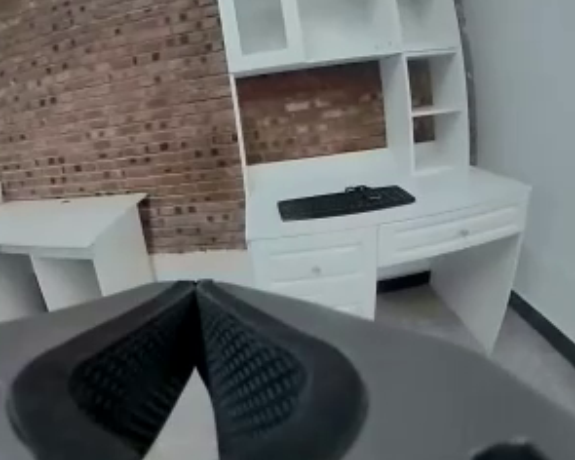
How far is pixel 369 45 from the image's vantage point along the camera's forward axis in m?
1.26

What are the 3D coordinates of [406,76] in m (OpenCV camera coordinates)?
(0.520, -0.586, 1.119)

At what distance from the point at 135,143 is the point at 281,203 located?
885mm

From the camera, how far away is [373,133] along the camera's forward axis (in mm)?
1515

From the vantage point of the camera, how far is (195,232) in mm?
1608

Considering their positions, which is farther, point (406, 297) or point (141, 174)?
point (406, 297)

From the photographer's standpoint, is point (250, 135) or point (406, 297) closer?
point (250, 135)

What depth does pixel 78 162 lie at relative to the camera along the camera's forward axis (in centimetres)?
134.8

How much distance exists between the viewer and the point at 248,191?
4.009 ft

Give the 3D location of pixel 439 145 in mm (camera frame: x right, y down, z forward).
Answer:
(790, -386, 1471)

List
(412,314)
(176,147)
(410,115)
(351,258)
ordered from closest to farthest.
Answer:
(351,258) → (410,115) → (176,147) → (412,314)

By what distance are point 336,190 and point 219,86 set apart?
75.3 cm

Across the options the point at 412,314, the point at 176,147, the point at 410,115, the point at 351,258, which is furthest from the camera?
the point at 412,314

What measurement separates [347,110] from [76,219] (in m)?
1.43

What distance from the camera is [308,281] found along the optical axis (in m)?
0.99

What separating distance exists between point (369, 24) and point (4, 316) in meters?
2.51

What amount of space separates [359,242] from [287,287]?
0.862 feet

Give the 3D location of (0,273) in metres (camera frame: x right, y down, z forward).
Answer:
(-1.517, 0.367, 1.184)

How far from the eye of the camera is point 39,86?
112.6 cm

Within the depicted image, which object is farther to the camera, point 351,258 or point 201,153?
point 201,153

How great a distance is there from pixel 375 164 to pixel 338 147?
0.779ft

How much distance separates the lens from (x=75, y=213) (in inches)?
47.18

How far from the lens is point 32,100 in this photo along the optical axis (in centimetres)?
114.8
